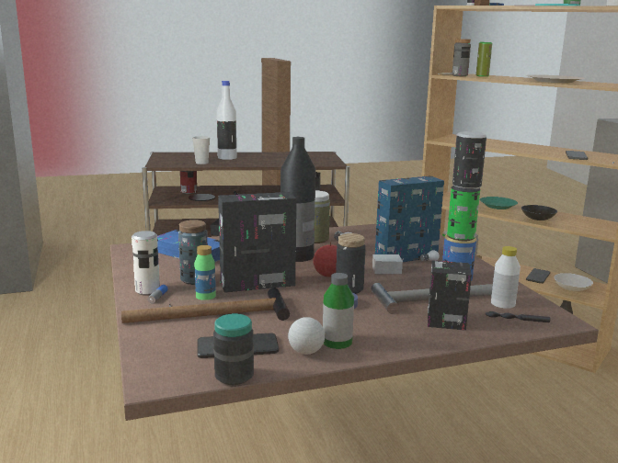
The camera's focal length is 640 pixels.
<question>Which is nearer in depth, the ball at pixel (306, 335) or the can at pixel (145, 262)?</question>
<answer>The ball, by the look of it.</answer>
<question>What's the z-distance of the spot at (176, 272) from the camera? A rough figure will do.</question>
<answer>1.5 m or so.</answer>
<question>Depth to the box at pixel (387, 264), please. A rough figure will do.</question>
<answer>Somewhere near 1.5 m.</answer>
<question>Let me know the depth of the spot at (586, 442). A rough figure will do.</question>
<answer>Approximately 2.0 m.</answer>
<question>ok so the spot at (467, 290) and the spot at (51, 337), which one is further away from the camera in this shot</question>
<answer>I'd go with the spot at (51, 337).</answer>
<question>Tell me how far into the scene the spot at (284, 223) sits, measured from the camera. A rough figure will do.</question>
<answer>The spot at (284, 223) sits about 1.4 m away.</answer>
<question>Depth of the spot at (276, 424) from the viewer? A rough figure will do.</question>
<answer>Roughly 2.1 m.</answer>
